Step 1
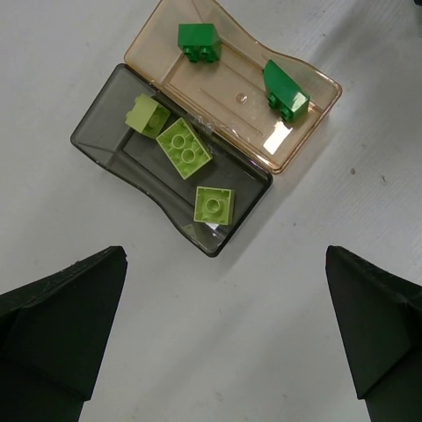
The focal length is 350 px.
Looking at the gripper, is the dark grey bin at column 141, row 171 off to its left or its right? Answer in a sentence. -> I'm going with left.
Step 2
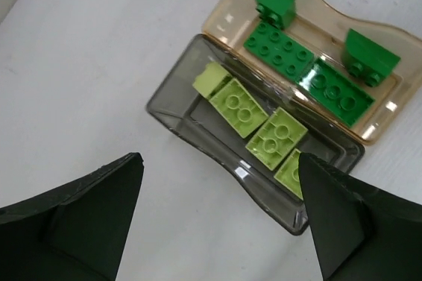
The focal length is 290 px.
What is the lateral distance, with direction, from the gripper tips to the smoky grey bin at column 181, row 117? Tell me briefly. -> 0.043 metres left or so.
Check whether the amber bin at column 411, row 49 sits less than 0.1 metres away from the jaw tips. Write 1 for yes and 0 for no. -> 0
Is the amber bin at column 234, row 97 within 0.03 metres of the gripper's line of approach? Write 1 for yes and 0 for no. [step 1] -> 0
